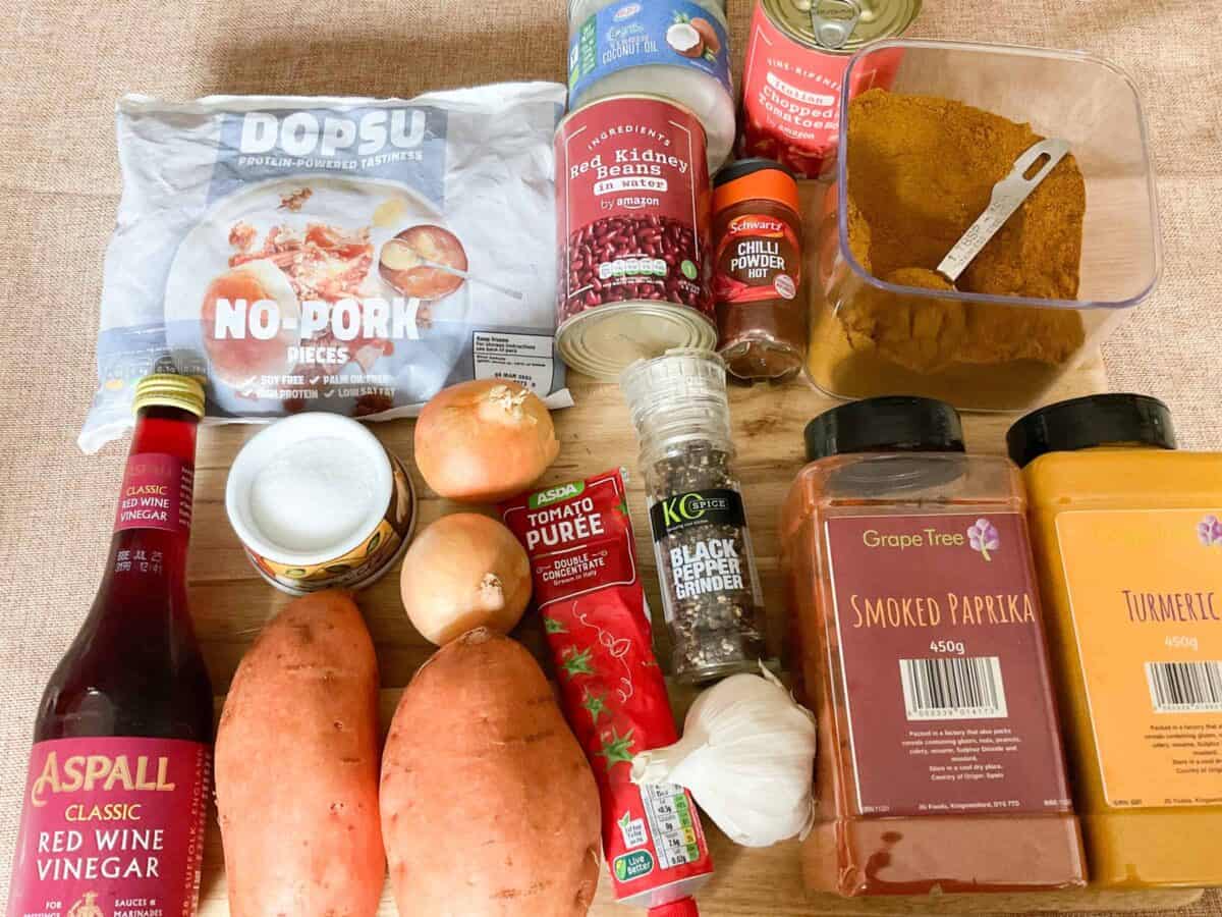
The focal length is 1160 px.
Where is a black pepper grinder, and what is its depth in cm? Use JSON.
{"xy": [696, 513], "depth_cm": 45.4}
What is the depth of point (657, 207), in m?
0.477
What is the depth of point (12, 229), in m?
0.590
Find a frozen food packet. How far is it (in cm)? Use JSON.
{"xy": [332, 252], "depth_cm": 51.8}
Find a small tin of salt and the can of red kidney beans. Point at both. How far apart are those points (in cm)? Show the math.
Small tin of salt: pixel (320, 503), depth ≈ 44.9 cm
Can of red kidney beans: pixel (631, 232), depth ≈ 47.3 cm
Difference across the image ≈ 16.4 cm
Depth difference = 47.3 - 44.9 = 2.4 cm
Straight-line distance = sqrt(difference across the image^2 + depth difference^2) = sqrt(16.4^2 + 2.4^2) = 16.6 cm
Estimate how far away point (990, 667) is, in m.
0.410
